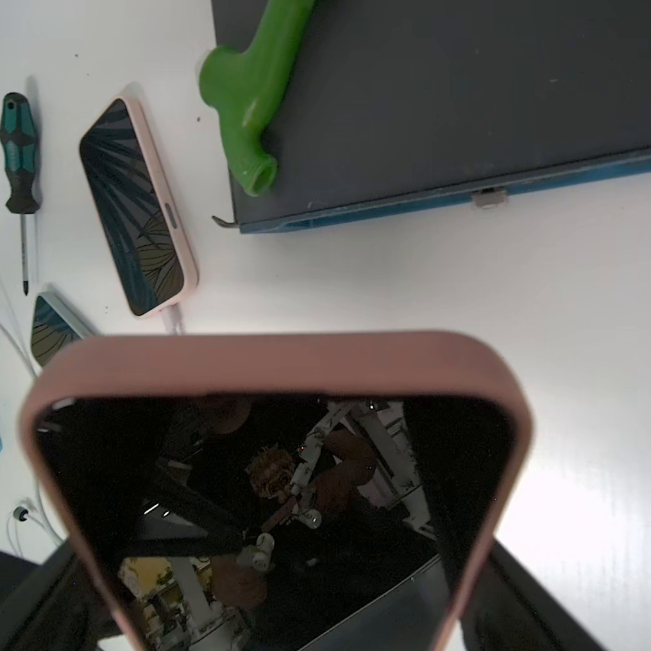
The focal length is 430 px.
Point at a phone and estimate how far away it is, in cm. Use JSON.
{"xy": [124, 173], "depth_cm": 33.3}
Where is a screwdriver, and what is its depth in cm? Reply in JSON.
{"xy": [16, 130], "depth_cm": 38.8}
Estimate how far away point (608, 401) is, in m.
0.19
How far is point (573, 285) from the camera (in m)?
0.19
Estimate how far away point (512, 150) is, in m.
0.16
